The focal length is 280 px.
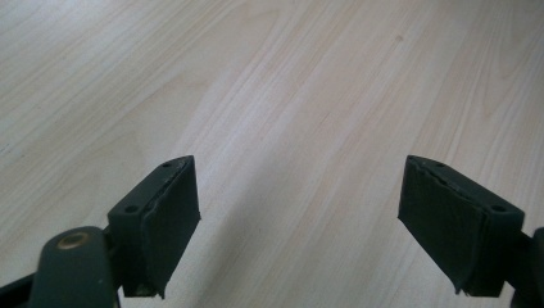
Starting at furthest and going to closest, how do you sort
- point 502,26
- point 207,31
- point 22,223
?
point 502,26
point 207,31
point 22,223

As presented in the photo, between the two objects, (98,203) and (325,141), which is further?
(325,141)

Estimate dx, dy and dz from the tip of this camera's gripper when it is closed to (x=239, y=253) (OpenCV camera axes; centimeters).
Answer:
(-2.7, 4.5, 3.4)

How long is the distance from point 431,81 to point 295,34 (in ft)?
0.340

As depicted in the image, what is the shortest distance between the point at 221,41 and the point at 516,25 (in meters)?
0.241

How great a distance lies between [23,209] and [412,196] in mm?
182

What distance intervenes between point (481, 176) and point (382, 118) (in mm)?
73

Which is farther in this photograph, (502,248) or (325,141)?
(325,141)

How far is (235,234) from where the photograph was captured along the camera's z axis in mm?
151

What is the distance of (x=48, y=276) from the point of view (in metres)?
0.052

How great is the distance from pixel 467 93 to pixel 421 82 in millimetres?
35

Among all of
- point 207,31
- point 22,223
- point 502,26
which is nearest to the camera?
point 22,223

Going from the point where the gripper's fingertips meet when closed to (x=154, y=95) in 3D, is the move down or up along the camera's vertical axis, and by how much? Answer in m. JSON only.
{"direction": "up", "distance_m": 0.044}

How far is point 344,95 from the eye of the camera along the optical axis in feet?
0.614

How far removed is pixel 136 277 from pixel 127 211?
16 millimetres

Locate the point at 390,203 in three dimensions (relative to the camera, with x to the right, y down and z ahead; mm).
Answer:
(70, 29, 165)

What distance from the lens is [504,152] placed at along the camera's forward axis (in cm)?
18.6

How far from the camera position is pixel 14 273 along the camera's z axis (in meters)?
0.133

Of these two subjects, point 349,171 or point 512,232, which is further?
point 349,171

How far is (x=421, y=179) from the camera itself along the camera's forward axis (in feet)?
0.280

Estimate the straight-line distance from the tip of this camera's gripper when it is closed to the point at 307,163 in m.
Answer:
0.056

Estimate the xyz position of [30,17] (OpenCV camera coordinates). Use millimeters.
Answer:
(-158, -89, 180)

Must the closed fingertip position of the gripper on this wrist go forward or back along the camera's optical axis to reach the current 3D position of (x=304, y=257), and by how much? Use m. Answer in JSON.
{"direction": "forward", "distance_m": 0.037}

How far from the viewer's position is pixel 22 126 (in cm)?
15.6

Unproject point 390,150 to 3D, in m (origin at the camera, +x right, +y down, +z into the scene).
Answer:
(0.075, -0.002, 0.177)

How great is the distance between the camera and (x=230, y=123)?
172mm

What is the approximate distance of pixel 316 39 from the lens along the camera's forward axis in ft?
0.658
